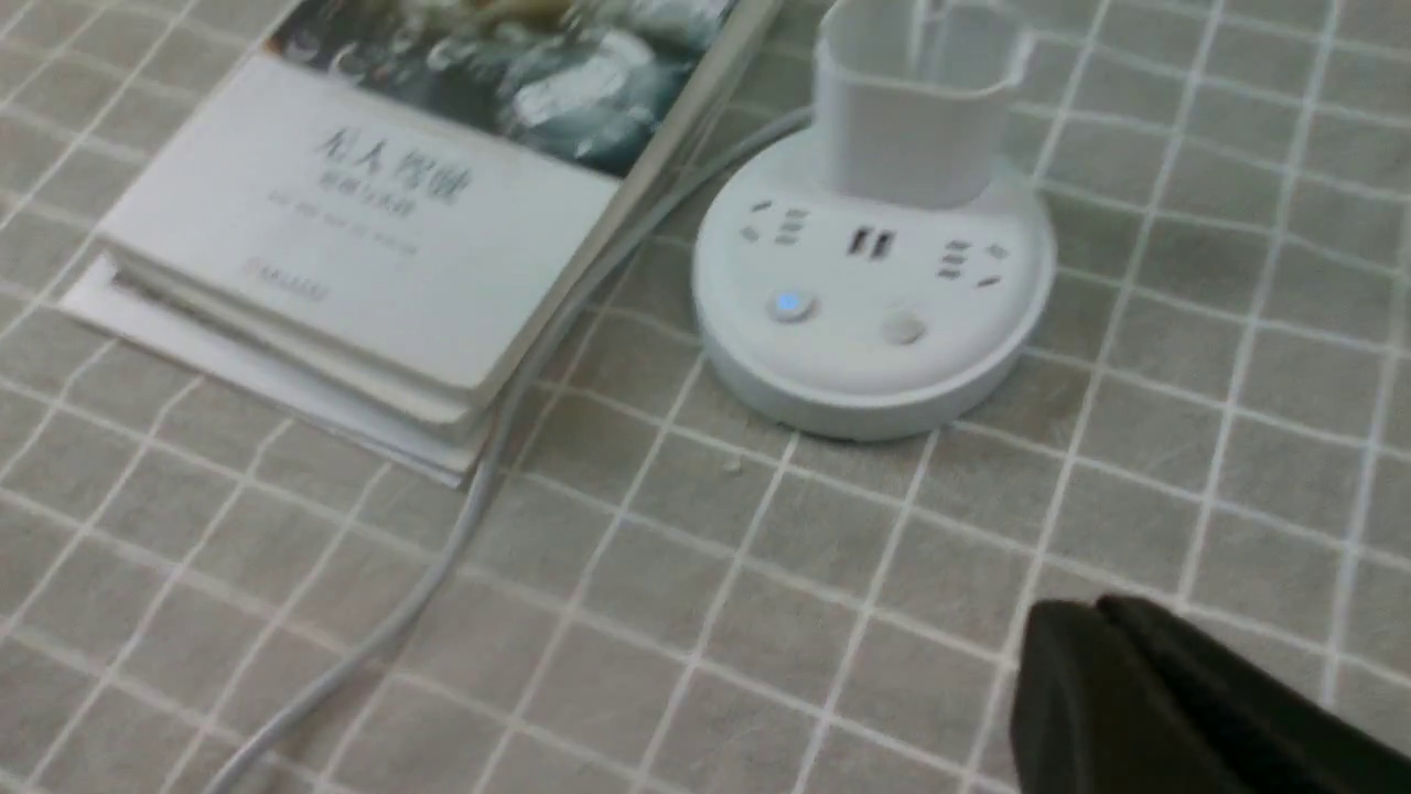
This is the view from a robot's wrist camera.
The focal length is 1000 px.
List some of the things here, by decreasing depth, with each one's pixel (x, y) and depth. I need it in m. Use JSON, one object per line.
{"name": "white book", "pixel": [100, 298], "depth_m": 0.429}
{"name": "white book", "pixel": [390, 201], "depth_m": 0.400}
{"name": "white round power strip", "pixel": [830, 314], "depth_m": 0.370}

